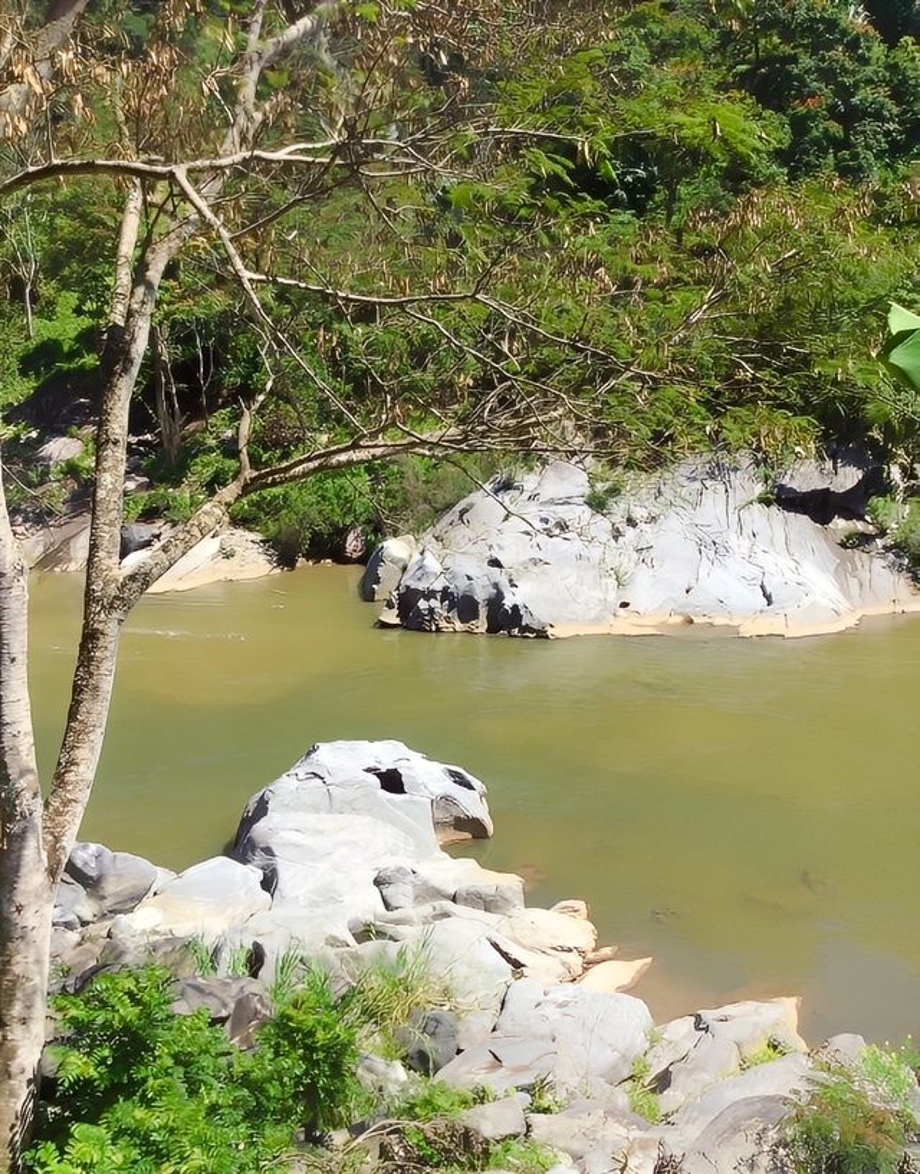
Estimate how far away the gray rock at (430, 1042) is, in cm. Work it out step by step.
Endpoints: (430, 1010), (430, 1077)
Real size ≈ 26.2 cm
Apparent size = 1077 - 1010 = 67 px
Focal length ≈ 1140 px
Depth = focal length * real size / apparent size = 1140 * 26.2 / 67 = 445.8 cm
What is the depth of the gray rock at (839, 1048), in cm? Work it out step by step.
Endpoints: (818, 1050), (865, 1050)
Real size ≈ 18.8 cm
Apparent size = 865 - 818 = 47 px
Depth = focal length * real size / apparent size = 1140 * 18.8 / 47 = 456.0 cm
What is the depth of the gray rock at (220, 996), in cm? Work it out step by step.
Endpoints: (171, 998), (268, 998)
Real size ≈ 35.3 cm
Apparent size = 268 - 171 = 97 px
Depth = focal length * real size / apparent size = 1140 * 35.3 / 97 = 414.9 cm
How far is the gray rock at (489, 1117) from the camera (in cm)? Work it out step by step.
Endpoints: (460, 1122), (527, 1102)
Real size ≈ 22.4 cm
Apparent size = sqrt((527 - 460)^2 + (1122 - 1102)^2) = 70 px
Depth = focal length * real size / apparent size = 1140 * 22.4 / 70 = 364.8 cm
